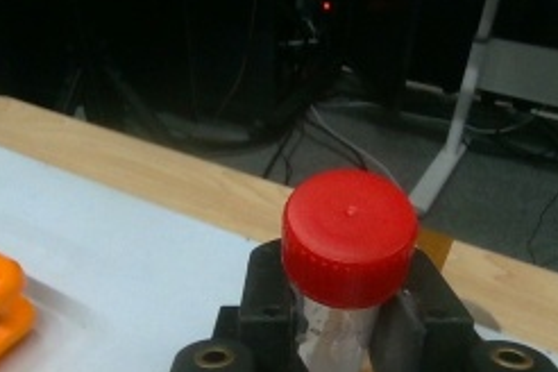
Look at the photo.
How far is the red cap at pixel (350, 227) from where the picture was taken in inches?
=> 2.9 in
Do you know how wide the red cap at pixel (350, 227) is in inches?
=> 0.8 in
